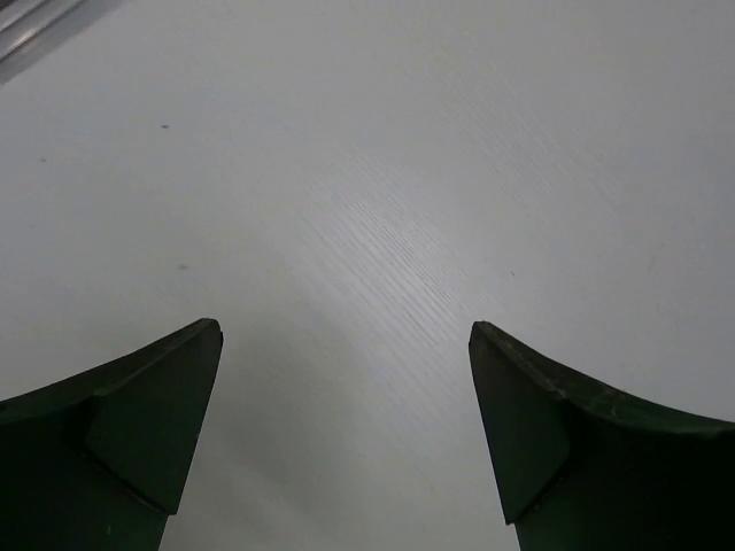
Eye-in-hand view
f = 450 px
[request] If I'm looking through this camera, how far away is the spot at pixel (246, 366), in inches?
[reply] It's about 10.8 inches away.
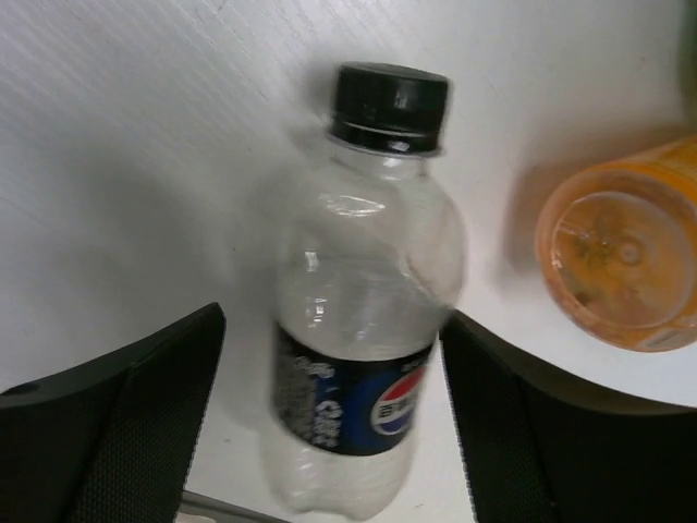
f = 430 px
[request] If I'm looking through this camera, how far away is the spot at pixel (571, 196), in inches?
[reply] It's about 5.7 inches away.
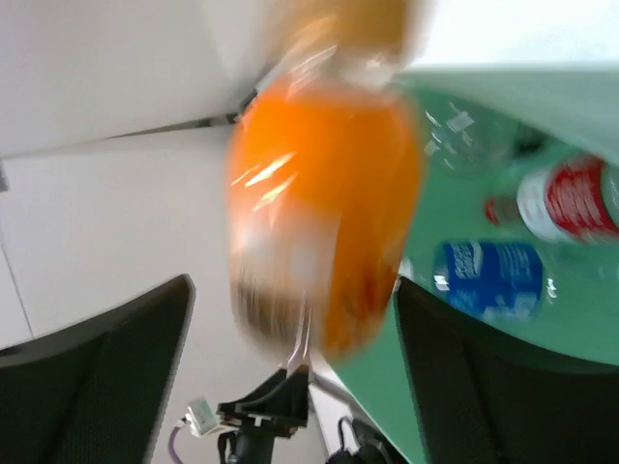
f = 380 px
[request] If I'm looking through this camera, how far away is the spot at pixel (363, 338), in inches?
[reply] It's about 4.8 inches away.
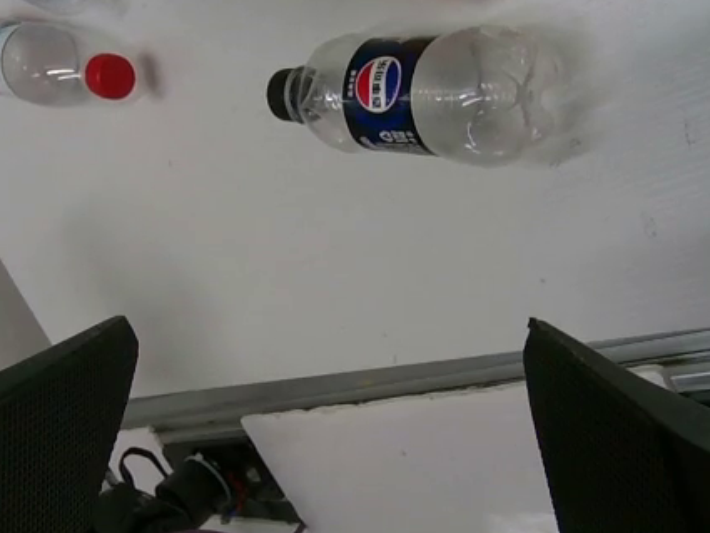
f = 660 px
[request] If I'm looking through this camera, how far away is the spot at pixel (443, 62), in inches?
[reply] It's about 11.0 inches away.
